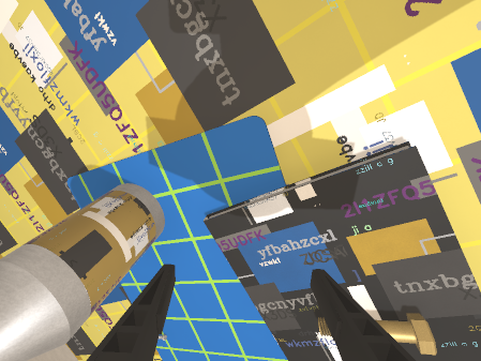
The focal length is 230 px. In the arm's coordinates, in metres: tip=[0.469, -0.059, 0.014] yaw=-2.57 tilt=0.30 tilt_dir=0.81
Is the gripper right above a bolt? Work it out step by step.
Bolt: pixel (402, 332)
Where the gripper would land: (262, 205)
Offset right in the image ~ 0.097 m
Offset up in the image ~ -0.069 m
Image right, in the arm's axes = (cos(yaw), sin(yaw)) = (cos(-2.57), sin(-2.57)) = (-0.841, -0.541)
Image up, in the arm's axes = (-sin(yaw), cos(yaw)) = (0.541, -0.841)
Move = offset right * image right + offset up * image up = 0.097 * (-0.841, -0.541) + (-0.069) * (0.541, -0.841) = (-0.119, 0.006) m
Goal = tip + move = (0.469, -0.059) + (-0.119, 0.006) = (0.350, -0.053) m
Length of the move = sqrt((-0.119)**2 + 0.006**2) = 0.119 m
Lined up (within 0.02 m)? 0.119 >= 0.02, so no
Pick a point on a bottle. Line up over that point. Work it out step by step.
Bottle: pixel (56, 280)
Where the gripper would land: (262, 205)
Offset right in the image ~ -0.100 m
Offset up in the image ~ -0.017 m
Image right, in the arm's axes = (cos(yaw), sin(yaw)) = (cos(-2.57), sin(-2.57)) = (-0.841, -0.541)
Image up, in the arm's axes = (-sin(yaw), cos(yaw)) = (0.541, -0.841)
Move = offset right * image right + offset up * image up = -0.100 * (-0.841, -0.541) + (-0.017) * (0.541, -0.841) = (0.075, 0.068) m
Goal = tip + move = (0.469, -0.059) + (0.075, 0.068) = (0.544, 0.009) m
Length of the move = sqrt(0.075**2 + 0.068**2) = 0.101 m
Lined up before the move (within 0.02 m)? 0.101 >= 0.02, so no
